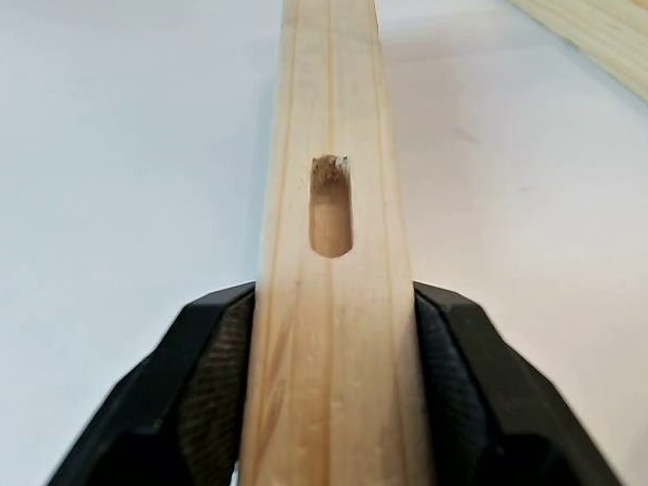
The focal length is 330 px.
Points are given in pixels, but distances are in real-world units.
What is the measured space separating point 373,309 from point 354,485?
0.035 meters

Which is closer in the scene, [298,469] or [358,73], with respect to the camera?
[298,469]

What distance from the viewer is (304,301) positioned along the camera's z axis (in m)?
0.077

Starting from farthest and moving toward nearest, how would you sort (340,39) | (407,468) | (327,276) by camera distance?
(340,39)
(327,276)
(407,468)

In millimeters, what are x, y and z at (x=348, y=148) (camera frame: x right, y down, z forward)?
(7, -28, 99)

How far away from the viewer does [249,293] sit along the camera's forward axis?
0.080 meters

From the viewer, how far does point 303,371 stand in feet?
0.226

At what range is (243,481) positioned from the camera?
5.9cm

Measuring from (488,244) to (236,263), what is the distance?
95 mm

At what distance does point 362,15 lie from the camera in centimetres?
14.1

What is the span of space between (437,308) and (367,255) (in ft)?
0.073

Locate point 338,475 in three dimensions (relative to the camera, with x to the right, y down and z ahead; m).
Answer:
(0.003, 0.044, 0.059)

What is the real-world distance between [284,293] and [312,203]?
0.101ft

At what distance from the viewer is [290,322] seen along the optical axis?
7.5 centimetres

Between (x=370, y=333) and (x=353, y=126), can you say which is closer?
(x=370, y=333)

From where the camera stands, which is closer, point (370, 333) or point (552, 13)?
point (370, 333)

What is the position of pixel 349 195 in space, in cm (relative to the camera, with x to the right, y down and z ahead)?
(0.7, -1.3, 9.1)

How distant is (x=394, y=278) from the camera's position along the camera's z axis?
7.8 centimetres

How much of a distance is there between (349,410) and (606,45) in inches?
8.67

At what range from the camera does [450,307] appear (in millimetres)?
66

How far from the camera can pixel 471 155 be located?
145 mm

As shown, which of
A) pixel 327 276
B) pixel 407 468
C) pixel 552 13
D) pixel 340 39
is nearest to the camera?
pixel 407 468

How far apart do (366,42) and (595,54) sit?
0.452 ft
